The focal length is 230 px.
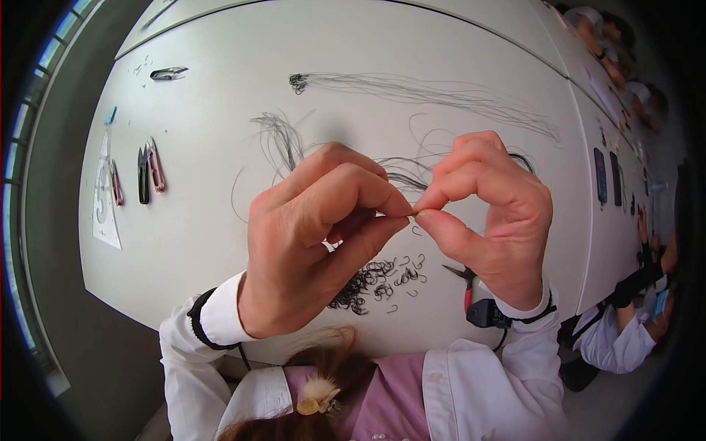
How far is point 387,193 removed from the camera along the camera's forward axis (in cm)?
10.1

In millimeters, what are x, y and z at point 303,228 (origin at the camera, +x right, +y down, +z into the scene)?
(-18, 5, 86)

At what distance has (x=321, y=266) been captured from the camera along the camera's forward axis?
0.107m

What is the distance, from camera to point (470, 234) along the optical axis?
0.339 feet

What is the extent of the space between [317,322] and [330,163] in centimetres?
22.2

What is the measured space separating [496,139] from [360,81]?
0.665 feet

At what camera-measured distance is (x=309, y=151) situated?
0.257 m

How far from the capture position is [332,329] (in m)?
0.257

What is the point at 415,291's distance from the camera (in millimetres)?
264

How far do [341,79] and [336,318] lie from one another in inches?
11.92

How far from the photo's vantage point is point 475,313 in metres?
0.209

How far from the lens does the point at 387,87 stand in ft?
0.851

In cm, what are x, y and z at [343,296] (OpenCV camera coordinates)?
(-0.7, 9.4, 25.6)

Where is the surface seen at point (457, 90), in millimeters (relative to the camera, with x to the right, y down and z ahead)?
(158, -184, 267)

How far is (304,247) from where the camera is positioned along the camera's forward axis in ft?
0.290
